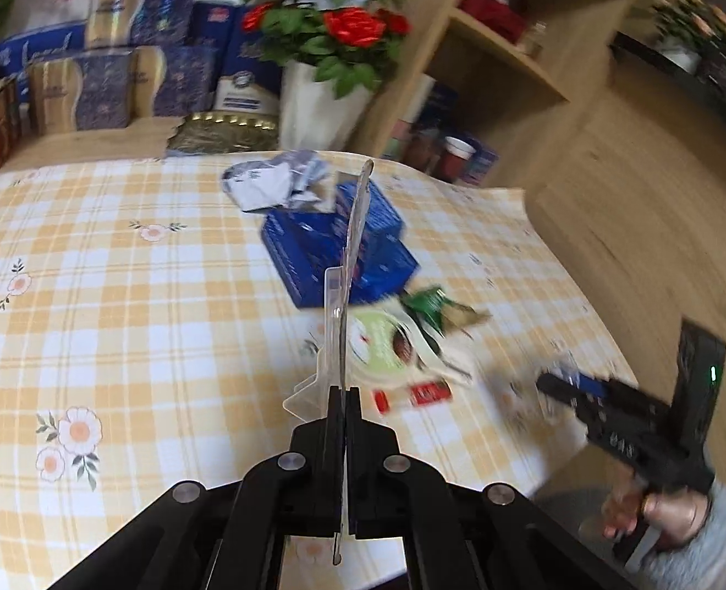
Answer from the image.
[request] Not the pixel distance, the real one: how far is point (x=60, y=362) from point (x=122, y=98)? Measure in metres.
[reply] Just about 0.540 m.
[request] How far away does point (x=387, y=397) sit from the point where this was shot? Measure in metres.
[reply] The depth is 0.294 m.
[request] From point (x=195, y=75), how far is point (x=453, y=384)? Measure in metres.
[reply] About 0.708 m apart.
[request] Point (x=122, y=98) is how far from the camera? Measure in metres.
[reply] About 0.440 m.
